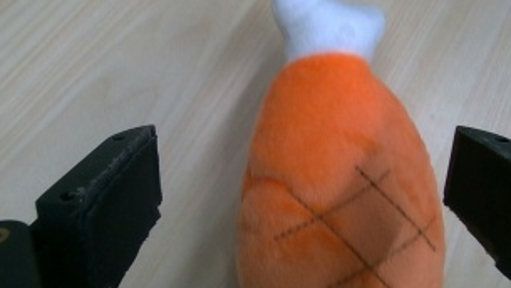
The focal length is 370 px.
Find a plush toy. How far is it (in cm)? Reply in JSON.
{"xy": [340, 248], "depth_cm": 11.0}
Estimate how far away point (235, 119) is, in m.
0.17
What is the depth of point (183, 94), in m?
0.17
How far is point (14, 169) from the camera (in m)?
0.15
